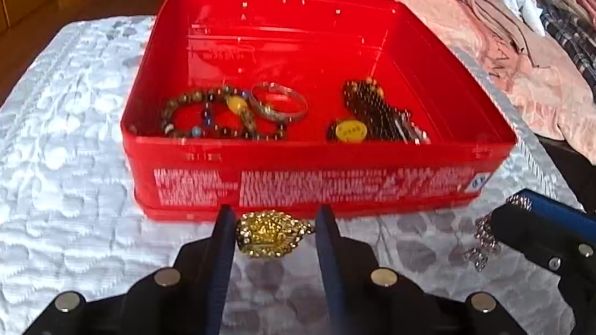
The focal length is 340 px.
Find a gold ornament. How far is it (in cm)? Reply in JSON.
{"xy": [271, 233], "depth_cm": 11.5}
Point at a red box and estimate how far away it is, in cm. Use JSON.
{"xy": [312, 182], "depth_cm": 17.3}
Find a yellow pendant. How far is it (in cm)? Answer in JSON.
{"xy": [351, 131], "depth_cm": 25.4}
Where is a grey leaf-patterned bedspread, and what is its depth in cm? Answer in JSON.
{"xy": [55, 169], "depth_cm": 19.7}
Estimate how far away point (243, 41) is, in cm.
34.7
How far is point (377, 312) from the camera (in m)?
0.067
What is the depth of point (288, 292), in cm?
16.7
